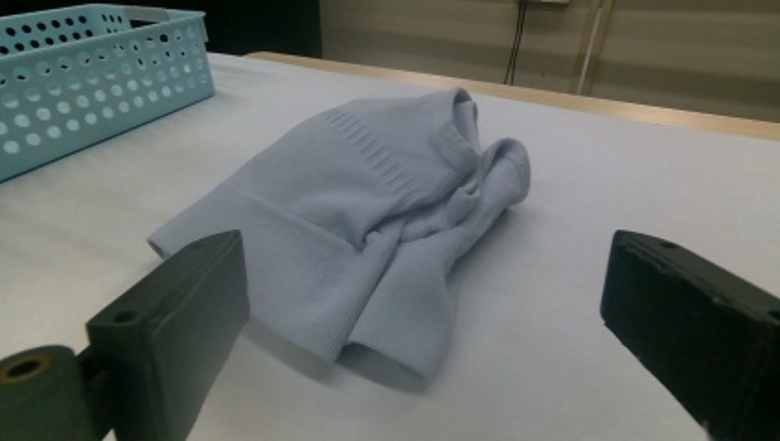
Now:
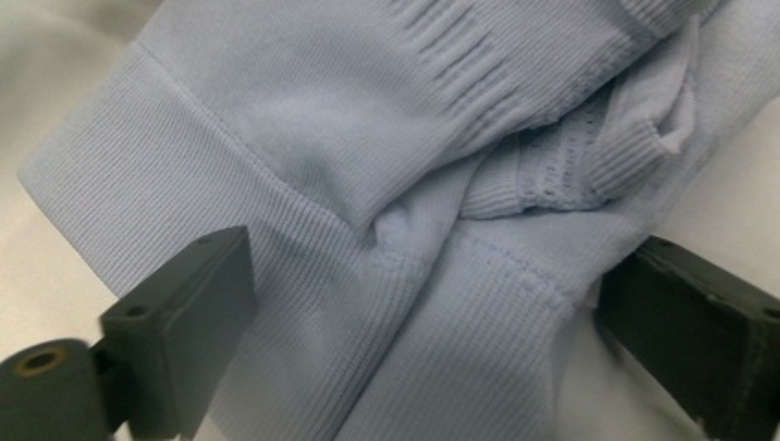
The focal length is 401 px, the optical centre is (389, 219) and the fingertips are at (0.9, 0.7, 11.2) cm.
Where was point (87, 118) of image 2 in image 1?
[198, 212]
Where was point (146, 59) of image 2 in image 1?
[235, 187]
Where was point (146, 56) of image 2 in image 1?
[235, 185]
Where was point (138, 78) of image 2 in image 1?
[230, 194]
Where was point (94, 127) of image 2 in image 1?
[204, 216]
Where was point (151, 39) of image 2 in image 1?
[238, 179]
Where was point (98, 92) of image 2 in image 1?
[205, 202]
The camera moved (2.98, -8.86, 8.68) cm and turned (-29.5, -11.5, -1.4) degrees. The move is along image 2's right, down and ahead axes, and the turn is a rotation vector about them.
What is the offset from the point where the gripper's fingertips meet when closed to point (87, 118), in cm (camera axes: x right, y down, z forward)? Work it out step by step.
In image 1: (198, 212)
Lens distortion: small
Without the rotation = (198, 212) rotated by (29.5, 11.5, 1.4) degrees = (272, -12)
Shift in x = 272 - 87 = 185 px
Pixels from centre = 272 - 389 = -117 px
Depth = (focal length × move right - pixels from centre × move ahead) / shift = (401 × 2.98 - (-117) × 8.68) / 185 = (1194.98 - (-1015.56)) / 185 = 2210.54 / 185 = 11.9 cm
Right of the camera = (x - centre x) × depth / focal length = (87 - 389) × 11.9 / 401 = -9.0 cm
Down from the camera = (y - centre y) × depth / focal length = (118 - 219) × 11.9 / 401 = -3.0 cm
Offset = (right, down, depth) - fingertips = (-9.0, -3.0, 11.9) - (0.9, 0.7, 11.2) = (-9.9, -3.7, 0.7) cm
If I closed now, would that point be between the fingertips? no
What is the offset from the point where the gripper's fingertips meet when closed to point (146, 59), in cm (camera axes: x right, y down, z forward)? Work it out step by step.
In image 1: (235, 187)
Lens distortion: small
Without the rotation = (235, 187) rotated by (29.5, 11.5, 1.4) degrees = (306, -46)
Shift in x = 306 - 146 = 160 px
Pixels from centre = 306 - 389 = -83 px
Depth = (focal length × move right - pixels from centre × move ahead) / shift = (401 × 2.98 - (-83) × 8.68) / 160 = (1194.98 - (-720.44)) / 160 = 1915.42 / 160 = 12.0 cm
Right of the camera = (x - centre x) × depth / focal length = (146 - 389) × 12.0 / 401 = -7.3 cm
Down from the camera = (y - centre y) × depth / focal length = (59 - 219) × 12.0 / 401 = -4.8 cm
Offset = (right, down, depth) - fingertips = (-7.3, -4.8, 12.0) - (0.9, 0.7, 11.2) = (-8.2, -5.5, 0.8) cm
If I closed now, would that point be between the fingertips? no
